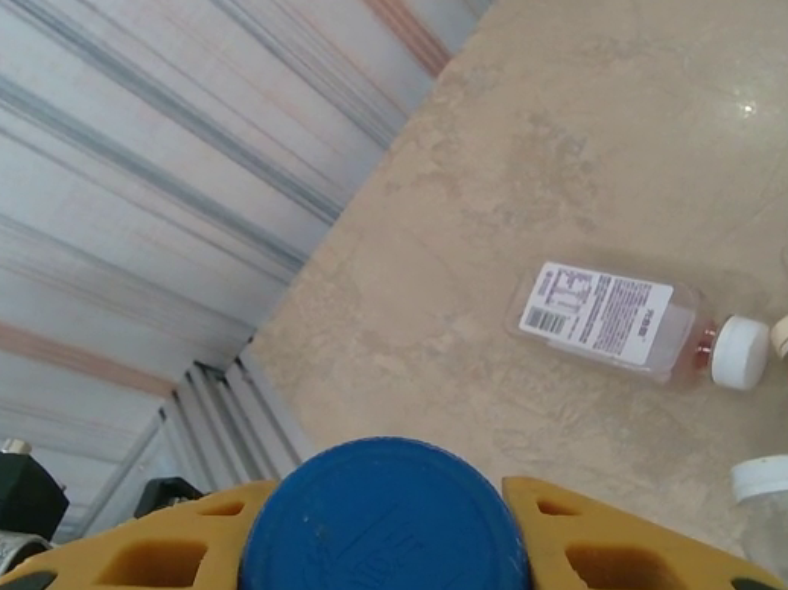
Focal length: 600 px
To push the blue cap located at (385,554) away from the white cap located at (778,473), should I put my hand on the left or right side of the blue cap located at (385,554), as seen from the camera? right
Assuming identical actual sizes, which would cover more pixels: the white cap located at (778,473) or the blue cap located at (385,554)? the blue cap
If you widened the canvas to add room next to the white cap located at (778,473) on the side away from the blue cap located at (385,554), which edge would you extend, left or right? right
